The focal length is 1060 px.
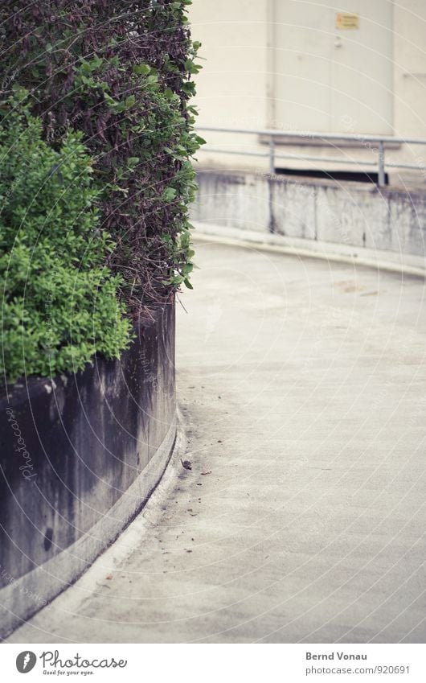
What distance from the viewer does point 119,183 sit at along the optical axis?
24.7ft

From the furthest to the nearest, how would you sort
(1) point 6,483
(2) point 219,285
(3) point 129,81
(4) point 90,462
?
(2) point 219,285 → (3) point 129,81 → (4) point 90,462 → (1) point 6,483

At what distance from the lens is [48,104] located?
710 cm

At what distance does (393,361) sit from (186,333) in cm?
251

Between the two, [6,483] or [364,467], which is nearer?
[6,483]

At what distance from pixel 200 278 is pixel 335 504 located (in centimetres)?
793

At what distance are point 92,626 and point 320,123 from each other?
15524 mm

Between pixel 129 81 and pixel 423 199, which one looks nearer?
pixel 129 81

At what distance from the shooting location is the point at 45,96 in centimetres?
702

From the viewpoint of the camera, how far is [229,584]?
6172 mm

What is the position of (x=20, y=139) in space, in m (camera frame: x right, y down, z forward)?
(-1.21, -1.27, 6.67)

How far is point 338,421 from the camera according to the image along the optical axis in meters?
9.19

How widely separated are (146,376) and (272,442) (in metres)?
1.72

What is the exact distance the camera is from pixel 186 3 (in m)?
8.19

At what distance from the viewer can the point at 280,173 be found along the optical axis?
20297 mm

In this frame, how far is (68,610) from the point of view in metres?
5.79

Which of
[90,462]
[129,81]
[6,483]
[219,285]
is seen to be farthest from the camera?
[219,285]

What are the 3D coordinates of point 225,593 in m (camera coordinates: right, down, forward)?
(0.07, 1.43, 6.06)

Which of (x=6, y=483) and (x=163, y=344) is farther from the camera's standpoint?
(x=163, y=344)

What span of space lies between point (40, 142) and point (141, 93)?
1.05 meters

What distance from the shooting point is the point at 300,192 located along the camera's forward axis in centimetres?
1706

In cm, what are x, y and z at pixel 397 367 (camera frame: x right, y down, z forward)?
(187, 26, 1077)

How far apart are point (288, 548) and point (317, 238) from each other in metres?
10.7
